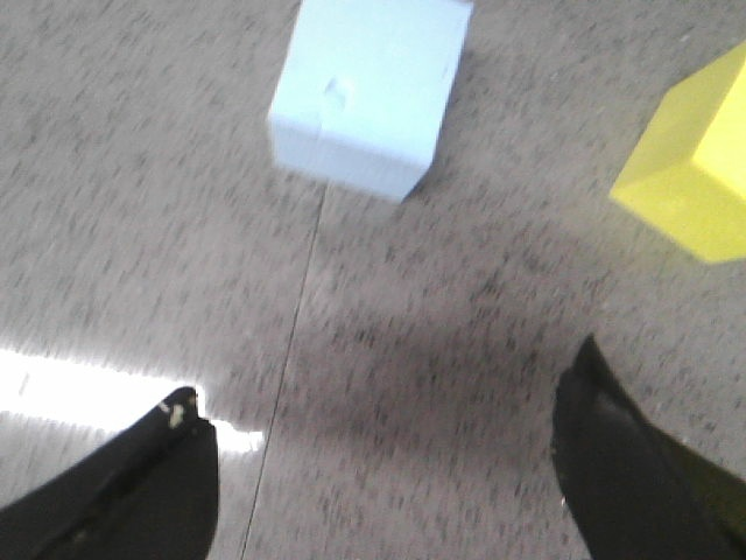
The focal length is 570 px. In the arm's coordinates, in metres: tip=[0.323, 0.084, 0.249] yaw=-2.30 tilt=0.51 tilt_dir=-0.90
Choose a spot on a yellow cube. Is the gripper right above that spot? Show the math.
Yellow cube: at (682, 180)
Spot straight below the gripper: (352, 386)
Gap right in the picture ≈ 0.130 m
Gap up in the picture ≈ 0.080 m
Picture right, in the arm's axes = (cos(yaw), sin(yaw)) = (cos(-2.30), sin(-2.30)) = (-0.666, -0.746)
Picture up, in the arm's axes = (-sin(yaw), cos(yaw)) = (0.746, -0.666)
Move = gap right × picture right + gap up × picture up = 0.130 × (-0.666, -0.746) + 0.080 × (0.746, -0.666) = (-0.027, -0.150) m
New position = tip + move = (0.323, 0.084) + (-0.027, -0.150) = (0.296, -0.066) m
Distance to move = √((-0.027)² + (-0.150)²) = 0.152 m
Lined up (within 0.02 m)? 0.152 ≥ 0.02, so no
